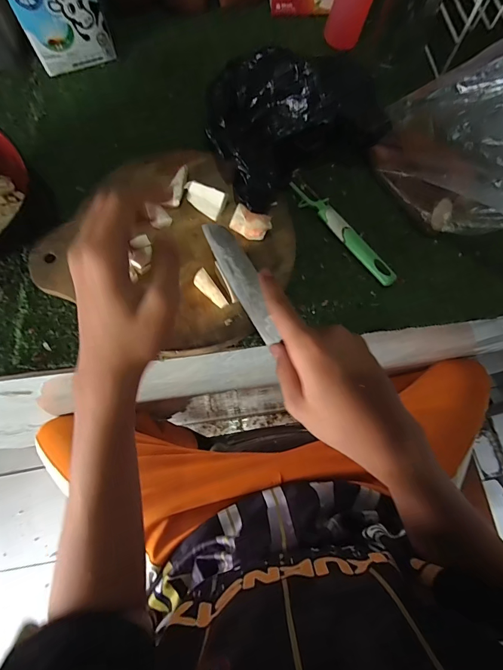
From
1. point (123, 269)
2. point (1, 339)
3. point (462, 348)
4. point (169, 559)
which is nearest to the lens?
point (123, 269)

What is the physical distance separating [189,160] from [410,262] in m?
0.28

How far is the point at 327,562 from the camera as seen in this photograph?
0.29 metres

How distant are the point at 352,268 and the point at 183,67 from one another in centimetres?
35.7

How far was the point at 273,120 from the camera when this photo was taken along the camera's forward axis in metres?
0.36

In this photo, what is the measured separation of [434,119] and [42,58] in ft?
1.59

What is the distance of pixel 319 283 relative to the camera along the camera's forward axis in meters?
0.38

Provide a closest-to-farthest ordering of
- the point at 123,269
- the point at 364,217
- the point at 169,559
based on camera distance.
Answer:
1. the point at 123,269
2. the point at 364,217
3. the point at 169,559

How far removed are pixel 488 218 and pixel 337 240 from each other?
14.7cm

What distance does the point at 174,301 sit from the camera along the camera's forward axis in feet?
0.78

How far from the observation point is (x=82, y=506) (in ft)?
0.82

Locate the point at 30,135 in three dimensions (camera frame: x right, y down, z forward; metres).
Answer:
(-0.277, -0.251, 0.445)

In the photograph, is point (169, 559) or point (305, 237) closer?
point (305, 237)

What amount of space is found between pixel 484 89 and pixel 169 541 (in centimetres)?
60.8

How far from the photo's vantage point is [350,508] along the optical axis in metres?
0.44

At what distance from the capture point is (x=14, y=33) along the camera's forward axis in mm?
453

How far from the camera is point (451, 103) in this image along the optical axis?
326 mm

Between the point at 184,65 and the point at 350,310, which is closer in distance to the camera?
the point at 350,310

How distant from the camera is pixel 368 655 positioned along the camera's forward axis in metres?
0.18

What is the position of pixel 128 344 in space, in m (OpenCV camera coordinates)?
(-0.081, 0.006, 0.233)

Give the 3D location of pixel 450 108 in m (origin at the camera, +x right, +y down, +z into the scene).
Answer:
(0.184, -0.209, 0.327)
